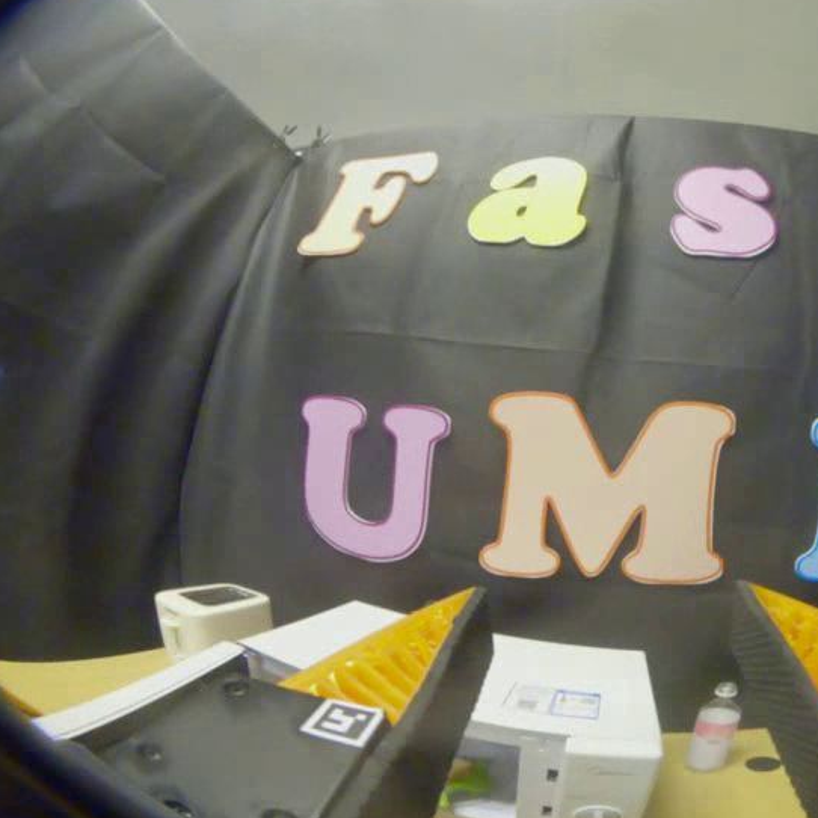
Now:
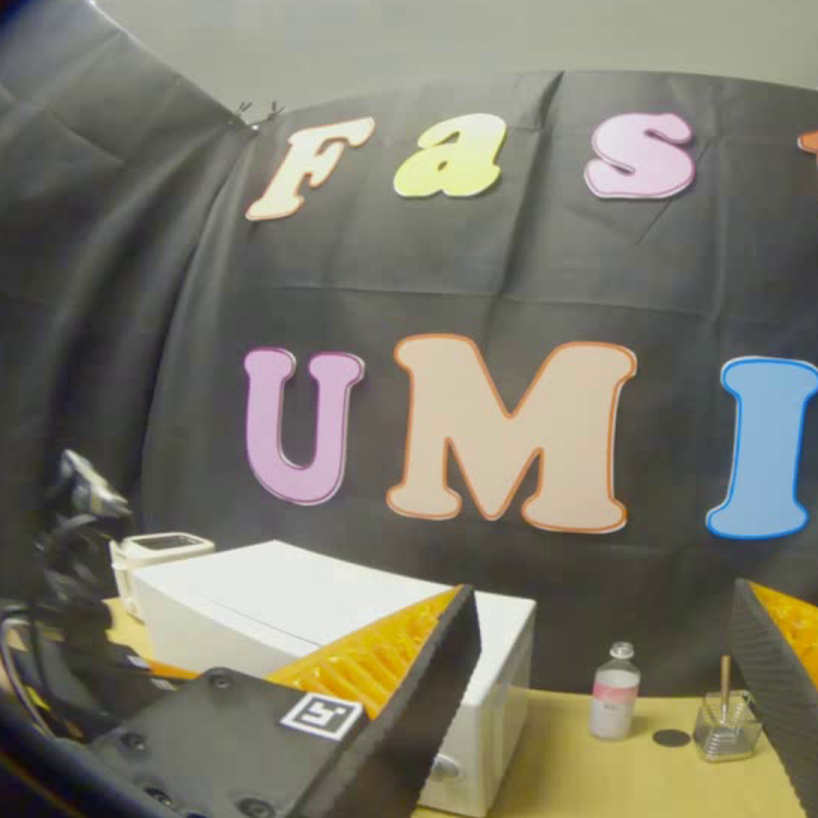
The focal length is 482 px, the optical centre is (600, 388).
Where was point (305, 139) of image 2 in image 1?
[361, 171]
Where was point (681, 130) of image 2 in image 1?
[759, 186]
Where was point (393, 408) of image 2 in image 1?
[483, 465]
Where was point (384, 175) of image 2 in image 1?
[456, 217]
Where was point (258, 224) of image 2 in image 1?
[312, 259]
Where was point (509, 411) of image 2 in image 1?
[611, 470]
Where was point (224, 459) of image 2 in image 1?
[278, 510]
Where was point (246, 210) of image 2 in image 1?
[297, 243]
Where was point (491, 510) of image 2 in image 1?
[590, 567]
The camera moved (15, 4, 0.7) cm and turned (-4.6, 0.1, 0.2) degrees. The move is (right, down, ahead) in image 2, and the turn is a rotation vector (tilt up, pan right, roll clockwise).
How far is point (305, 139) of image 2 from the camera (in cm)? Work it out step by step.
Same point in image 1: (361, 171)
Lens distortion: too large to triangulate
Estimated depth: about 83.8 cm
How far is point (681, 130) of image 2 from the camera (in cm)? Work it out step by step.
Same point in image 1: (759, 186)
Lens distortion: too large to triangulate
Estimated depth: about 76.7 cm
